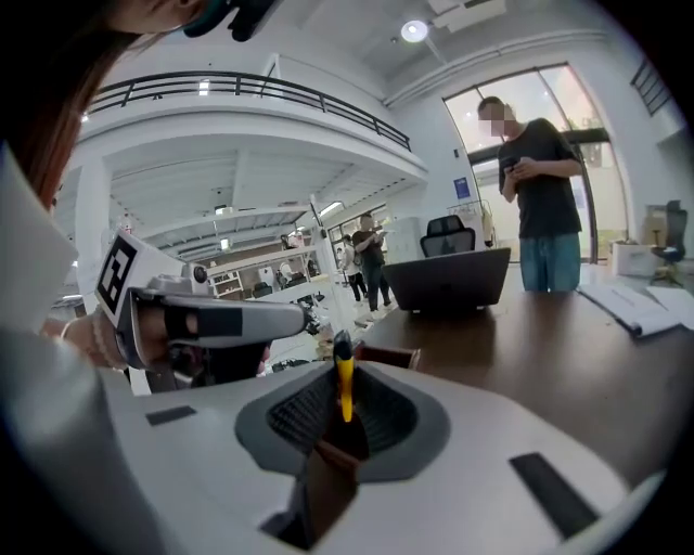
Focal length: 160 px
Seen from the camera, the utility knife at (343,381) lies at a depth of 10cm.
The depth of the spot at pixel (486,210) is 244cm.
From where the picture was taken, the spot at pixel (218,146) is about 110cm away.
The vector from the utility knife at (343,381) to the spot at pixel (406,293) has a length of 40cm.
The spot at pixel (438,336) is at a depth of 38cm.
Of the spot at pixel (406,293) and the spot at pixel (288,131), the one in front from the camera's view is the spot at pixel (406,293).
